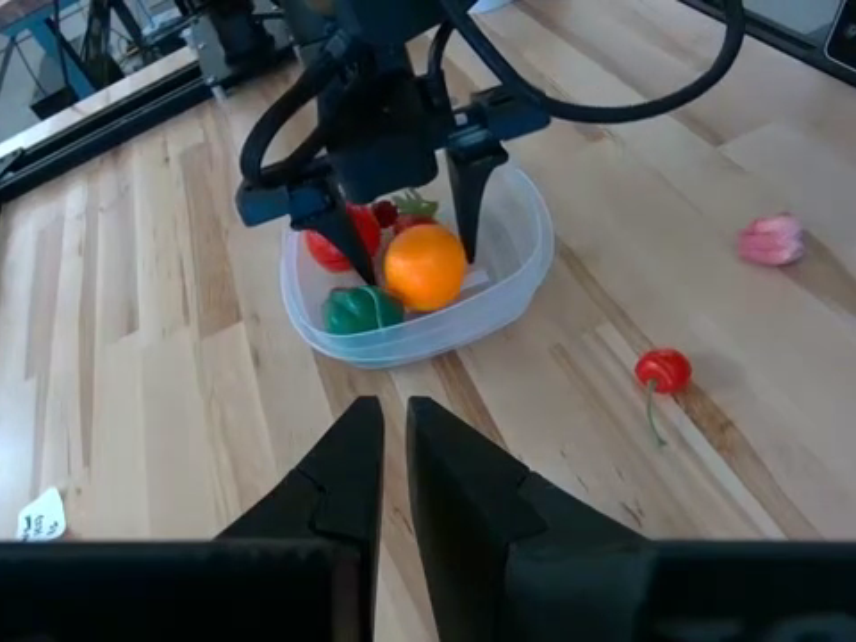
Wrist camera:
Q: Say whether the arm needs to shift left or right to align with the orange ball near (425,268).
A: Right.
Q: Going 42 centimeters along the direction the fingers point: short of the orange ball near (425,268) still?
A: No.
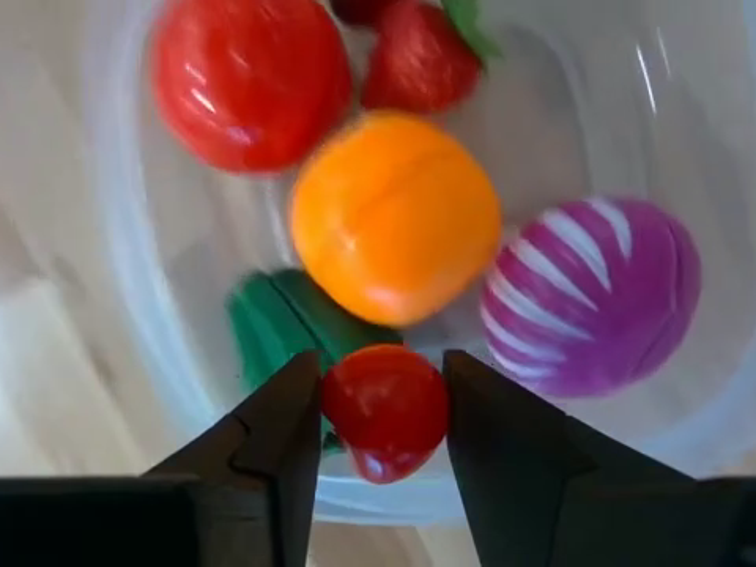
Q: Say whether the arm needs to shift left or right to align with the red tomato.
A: Left.
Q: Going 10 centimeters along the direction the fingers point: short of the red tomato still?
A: No.
